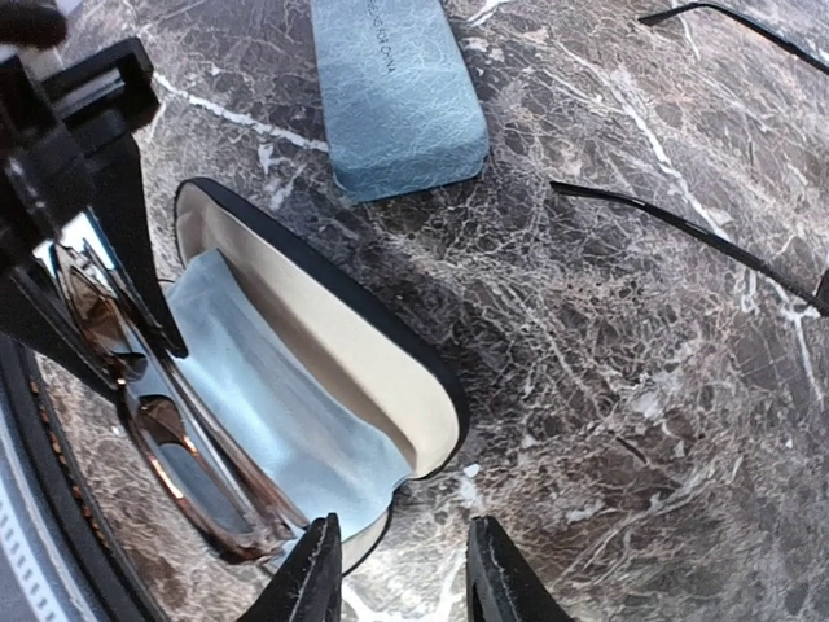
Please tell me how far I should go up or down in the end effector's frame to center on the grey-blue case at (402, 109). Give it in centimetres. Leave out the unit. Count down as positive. -9
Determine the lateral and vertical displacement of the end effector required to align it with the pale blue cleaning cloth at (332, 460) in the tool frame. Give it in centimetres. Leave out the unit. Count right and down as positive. -3, 3
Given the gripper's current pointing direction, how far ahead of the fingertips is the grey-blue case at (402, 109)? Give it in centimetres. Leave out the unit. 13
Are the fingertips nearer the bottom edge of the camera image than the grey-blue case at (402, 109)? yes
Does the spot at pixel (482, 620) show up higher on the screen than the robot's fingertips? no
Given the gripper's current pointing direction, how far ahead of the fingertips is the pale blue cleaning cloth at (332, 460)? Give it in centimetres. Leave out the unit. 6
